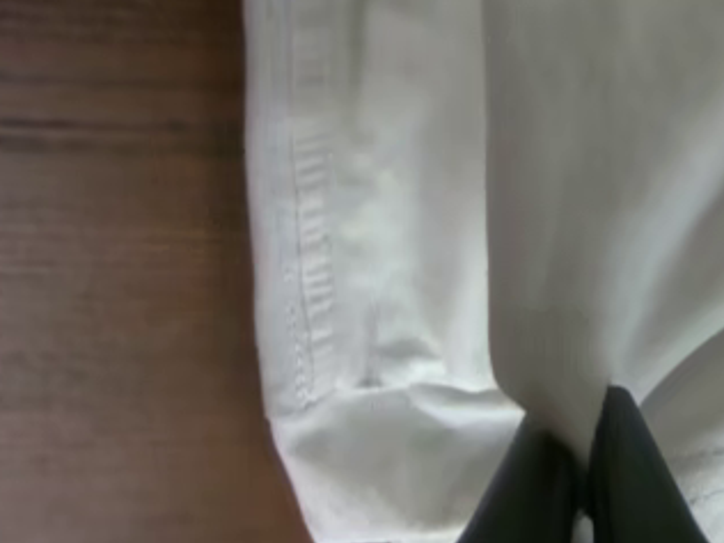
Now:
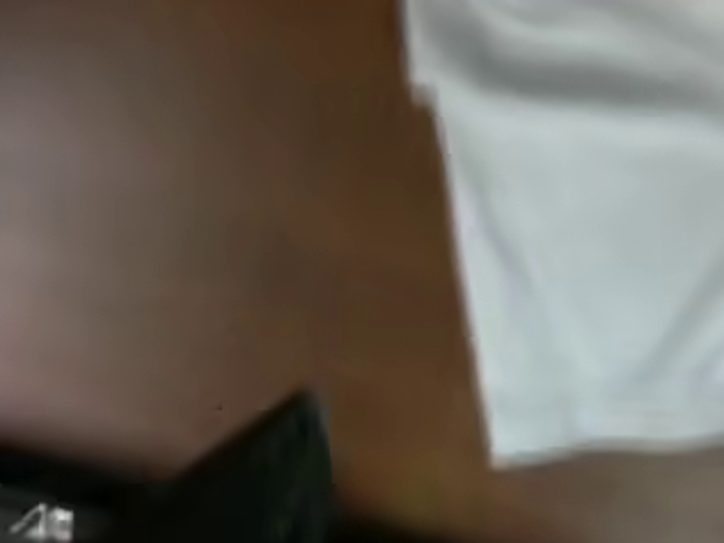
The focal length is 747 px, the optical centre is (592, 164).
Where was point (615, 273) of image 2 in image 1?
out of view
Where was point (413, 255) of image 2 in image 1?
out of view
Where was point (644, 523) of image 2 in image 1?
out of view
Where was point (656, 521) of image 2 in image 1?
out of view
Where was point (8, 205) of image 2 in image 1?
out of view
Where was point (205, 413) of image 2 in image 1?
out of view
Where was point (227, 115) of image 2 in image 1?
out of view
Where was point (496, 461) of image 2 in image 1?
out of view
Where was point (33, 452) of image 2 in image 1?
out of view
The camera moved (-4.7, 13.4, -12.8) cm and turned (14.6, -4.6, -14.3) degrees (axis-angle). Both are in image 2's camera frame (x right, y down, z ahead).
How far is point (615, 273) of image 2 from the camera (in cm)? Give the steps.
Same point in image 1: out of view, so can't triangulate
Estimated depth ≈ 30.3 cm
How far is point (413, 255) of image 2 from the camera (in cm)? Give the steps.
Same point in image 1: out of view, so can't triangulate
Estimated depth ≈ 29.7 cm
